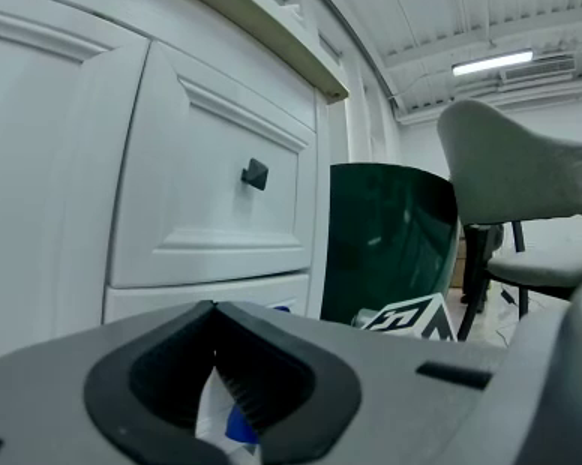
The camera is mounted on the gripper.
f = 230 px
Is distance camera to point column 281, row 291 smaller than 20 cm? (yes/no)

No

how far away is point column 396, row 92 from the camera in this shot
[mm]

3388 mm

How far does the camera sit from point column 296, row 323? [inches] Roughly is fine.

4 in

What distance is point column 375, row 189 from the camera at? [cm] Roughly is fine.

69 cm

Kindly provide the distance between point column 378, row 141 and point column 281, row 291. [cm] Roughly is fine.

319 cm

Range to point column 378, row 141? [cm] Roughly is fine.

298 cm

